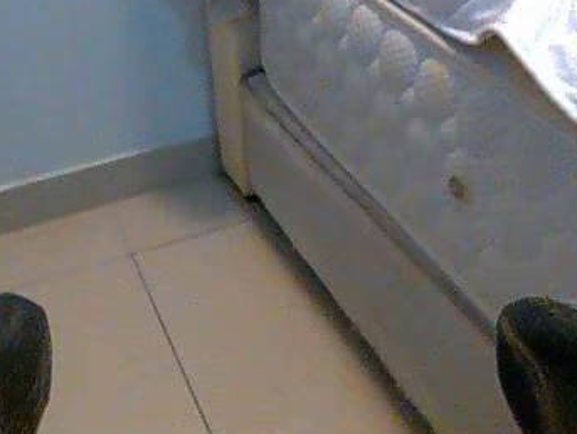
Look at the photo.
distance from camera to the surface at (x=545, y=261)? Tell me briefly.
Roughly 54.3 centimetres.
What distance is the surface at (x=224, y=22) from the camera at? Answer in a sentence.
The depth is 104.9 centimetres.
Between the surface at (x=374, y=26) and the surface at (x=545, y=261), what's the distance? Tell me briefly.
30.6 centimetres
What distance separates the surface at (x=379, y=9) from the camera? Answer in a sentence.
The surface at (x=379, y=9) sits about 70.4 centimetres away.
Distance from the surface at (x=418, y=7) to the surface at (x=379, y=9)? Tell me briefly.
Close to 6.4 centimetres.
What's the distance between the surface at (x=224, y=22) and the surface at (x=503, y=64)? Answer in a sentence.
They're about 59.3 centimetres apart.
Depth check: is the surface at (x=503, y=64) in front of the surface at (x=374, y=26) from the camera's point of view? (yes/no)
yes
